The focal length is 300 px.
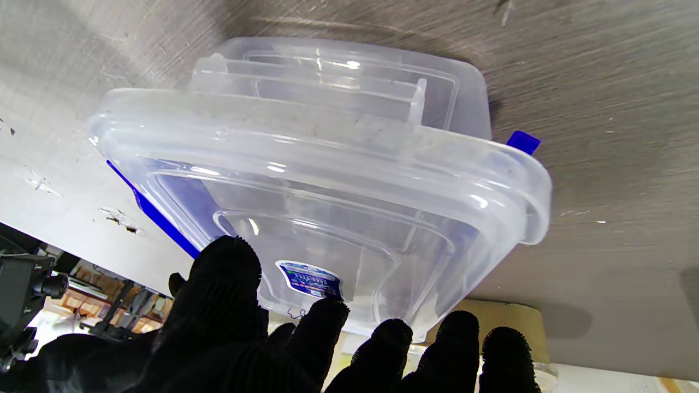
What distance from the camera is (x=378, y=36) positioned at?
116mm

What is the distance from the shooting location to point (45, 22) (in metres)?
0.154

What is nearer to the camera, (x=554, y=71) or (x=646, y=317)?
(x=554, y=71)

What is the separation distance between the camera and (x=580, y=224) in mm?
175

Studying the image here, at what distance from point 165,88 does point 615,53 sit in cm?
21.0

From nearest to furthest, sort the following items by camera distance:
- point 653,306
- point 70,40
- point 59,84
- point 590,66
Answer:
1. point 590,66
2. point 70,40
3. point 59,84
4. point 653,306

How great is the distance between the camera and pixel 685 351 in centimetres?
28.1

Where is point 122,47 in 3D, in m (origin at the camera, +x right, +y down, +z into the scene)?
(-0.116, -0.085, 0.155)

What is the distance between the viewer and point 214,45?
14.0 cm

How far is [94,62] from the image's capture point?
170 millimetres

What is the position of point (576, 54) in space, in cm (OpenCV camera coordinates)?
(8.2, -5.4, 10.3)

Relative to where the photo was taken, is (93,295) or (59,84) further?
(93,295)

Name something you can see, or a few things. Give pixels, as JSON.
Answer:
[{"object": "blue label", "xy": [310, 279]}, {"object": "container", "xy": [338, 164]}]

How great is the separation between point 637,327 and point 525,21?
0.317 meters

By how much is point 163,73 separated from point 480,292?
1.020 ft

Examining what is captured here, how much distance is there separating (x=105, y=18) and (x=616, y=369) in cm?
60.2

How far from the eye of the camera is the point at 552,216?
177mm

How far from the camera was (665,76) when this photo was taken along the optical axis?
10.0 centimetres
